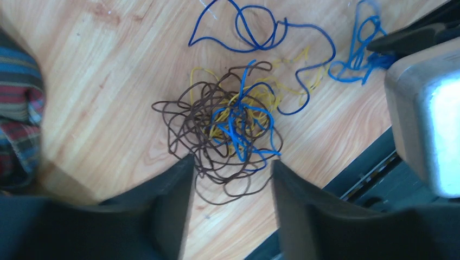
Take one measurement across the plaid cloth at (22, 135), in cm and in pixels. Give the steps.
Actual size ≈ 13.7 cm
Opposite edges: (22, 49), (22, 187)
Apparent size = 187 − 49 = 138 px
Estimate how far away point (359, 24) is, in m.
0.212
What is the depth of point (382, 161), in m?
0.270
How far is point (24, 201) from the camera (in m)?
0.034
